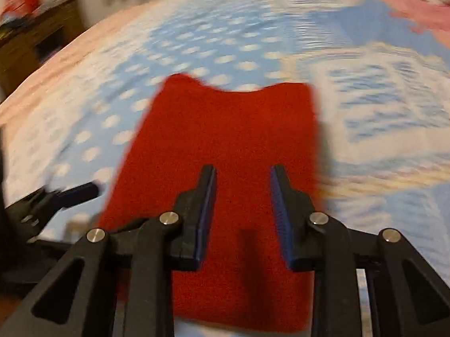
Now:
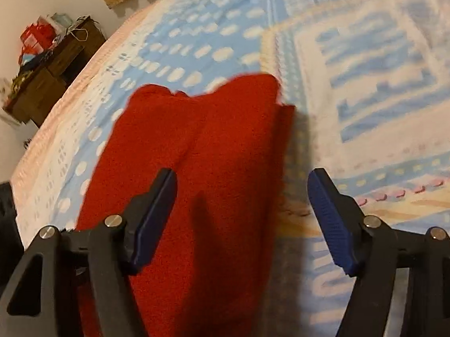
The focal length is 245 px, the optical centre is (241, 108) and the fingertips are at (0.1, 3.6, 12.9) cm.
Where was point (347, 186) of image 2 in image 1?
[357, 169]
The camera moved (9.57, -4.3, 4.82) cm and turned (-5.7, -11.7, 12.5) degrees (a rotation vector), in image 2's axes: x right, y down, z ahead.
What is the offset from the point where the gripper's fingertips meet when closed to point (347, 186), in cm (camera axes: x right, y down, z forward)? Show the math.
Same point in image 1: (357, 169)
Lens distortion: too large to triangulate
Depth ~ 14.6 cm
Right of the camera ~ 7.0 cm
Down from the camera ~ 5.2 cm
Offset = (right, down, depth) - fingertips = (7.0, 5.2, 14.6) - (0.1, 3.6, 12.9) = (6.9, 1.6, 1.7) cm
Between the fingers? no
